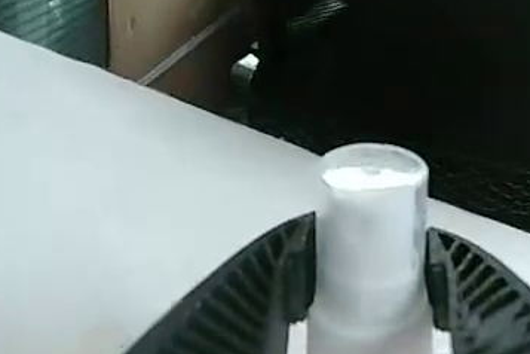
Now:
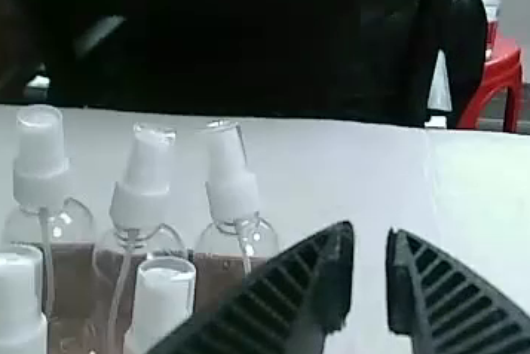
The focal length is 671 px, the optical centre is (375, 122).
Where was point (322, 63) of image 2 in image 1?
out of view
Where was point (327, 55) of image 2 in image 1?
out of view
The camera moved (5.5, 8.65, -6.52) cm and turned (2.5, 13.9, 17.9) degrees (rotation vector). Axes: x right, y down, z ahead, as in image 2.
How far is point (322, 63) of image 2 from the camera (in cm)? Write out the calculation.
In image 1: out of view, so can't triangulate
Estimated depth ≈ 74.6 cm
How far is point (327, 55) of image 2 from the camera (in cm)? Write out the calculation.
In image 1: out of view, so can't triangulate
Estimated depth ≈ 74.0 cm
